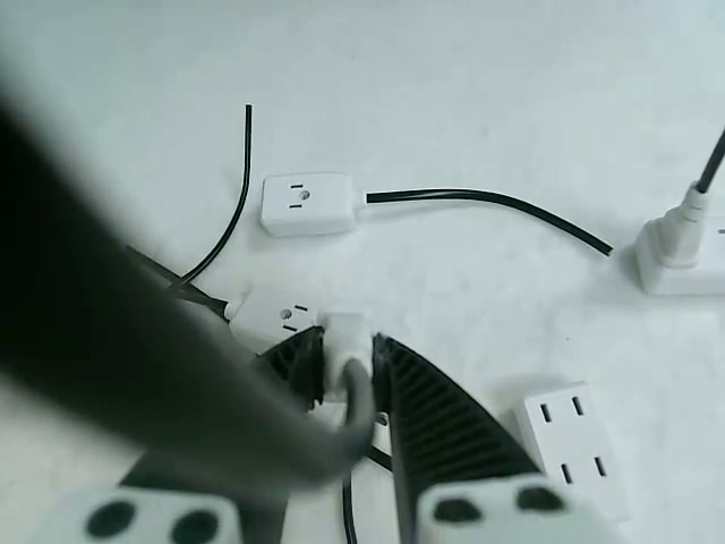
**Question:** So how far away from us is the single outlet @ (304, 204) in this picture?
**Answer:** ~27.3 centimeters

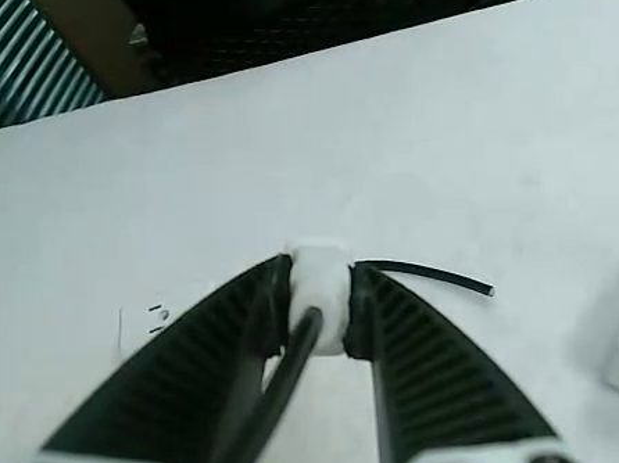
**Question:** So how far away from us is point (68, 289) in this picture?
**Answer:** ~37.8 centimeters

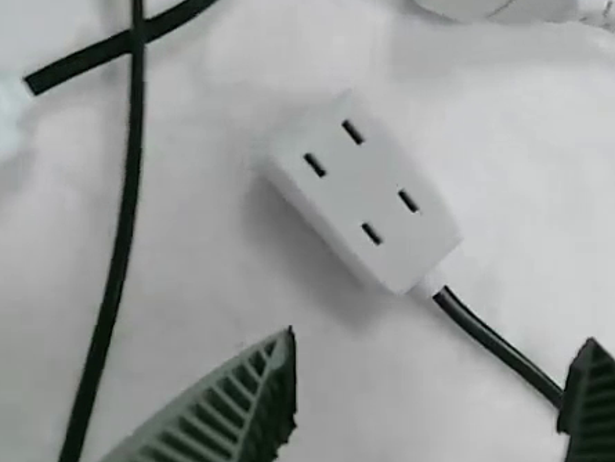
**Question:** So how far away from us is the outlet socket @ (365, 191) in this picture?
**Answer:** ~16.5 centimeters

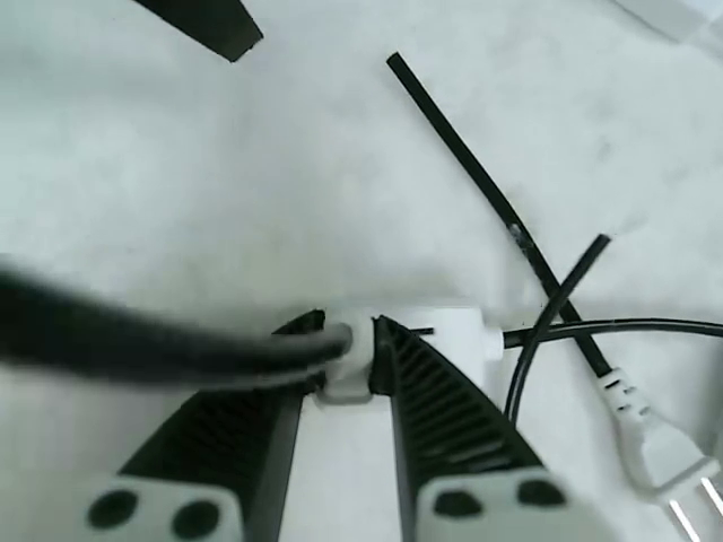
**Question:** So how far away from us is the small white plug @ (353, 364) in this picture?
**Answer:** ~12.7 centimeters

